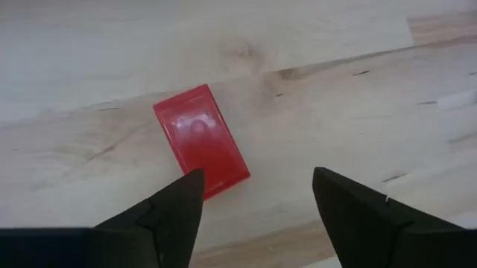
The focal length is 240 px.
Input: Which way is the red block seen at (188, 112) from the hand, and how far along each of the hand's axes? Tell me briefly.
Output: You'd move 41 mm left, 19 mm up and 44 mm forward.
